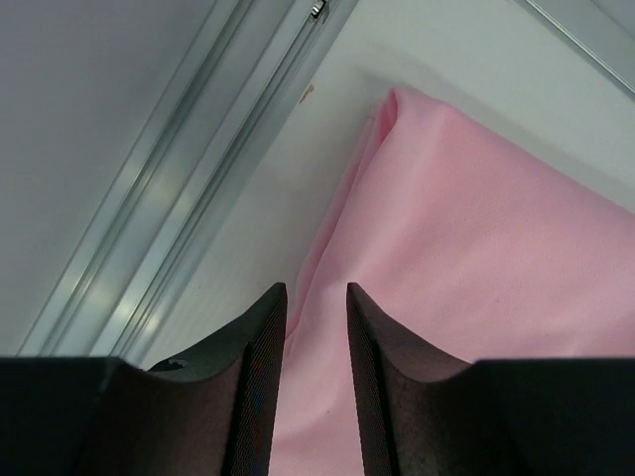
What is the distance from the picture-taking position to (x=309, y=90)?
20.5 centimetres

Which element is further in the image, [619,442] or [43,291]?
[43,291]

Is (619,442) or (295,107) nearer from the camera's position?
(619,442)

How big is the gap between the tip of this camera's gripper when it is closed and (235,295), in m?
0.082

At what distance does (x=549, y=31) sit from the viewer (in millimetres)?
212

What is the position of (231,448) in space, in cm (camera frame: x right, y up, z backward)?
(-1.5, -3.4, -6.4)

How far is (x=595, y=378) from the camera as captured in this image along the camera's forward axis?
0.106ft

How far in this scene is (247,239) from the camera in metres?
0.213

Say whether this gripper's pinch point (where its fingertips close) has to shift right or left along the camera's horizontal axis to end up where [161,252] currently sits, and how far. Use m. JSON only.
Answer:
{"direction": "left", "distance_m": 0.079}

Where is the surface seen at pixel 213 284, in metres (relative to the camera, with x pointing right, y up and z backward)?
(-0.058, -0.022, -0.215)

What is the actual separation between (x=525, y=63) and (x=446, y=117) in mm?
77

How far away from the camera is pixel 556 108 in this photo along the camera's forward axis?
8.59 inches

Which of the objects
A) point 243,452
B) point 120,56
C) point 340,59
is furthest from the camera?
point 340,59

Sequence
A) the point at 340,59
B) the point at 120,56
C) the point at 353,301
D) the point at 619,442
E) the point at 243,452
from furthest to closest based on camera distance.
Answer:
the point at 340,59, the point at 120,56, the point at 353,301, the point at 243,452, the point at 619,442

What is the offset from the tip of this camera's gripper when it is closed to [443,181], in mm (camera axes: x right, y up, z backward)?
(62, 47, -40)

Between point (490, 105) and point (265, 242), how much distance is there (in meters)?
0.146

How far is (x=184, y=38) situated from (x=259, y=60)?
37 millimetres

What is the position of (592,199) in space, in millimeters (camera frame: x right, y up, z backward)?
(146, 24, -205)

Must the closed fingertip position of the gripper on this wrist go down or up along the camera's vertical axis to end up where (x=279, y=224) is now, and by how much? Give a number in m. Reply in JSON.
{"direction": "up", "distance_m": 0.028}

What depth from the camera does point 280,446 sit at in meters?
0.200

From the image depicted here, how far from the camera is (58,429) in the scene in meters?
0.030

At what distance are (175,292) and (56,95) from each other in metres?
0.108

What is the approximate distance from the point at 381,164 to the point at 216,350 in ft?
0.403

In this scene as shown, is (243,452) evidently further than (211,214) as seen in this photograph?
No

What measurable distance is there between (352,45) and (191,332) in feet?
0.587

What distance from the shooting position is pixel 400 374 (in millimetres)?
64

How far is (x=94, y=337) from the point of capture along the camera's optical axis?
203 millimetres
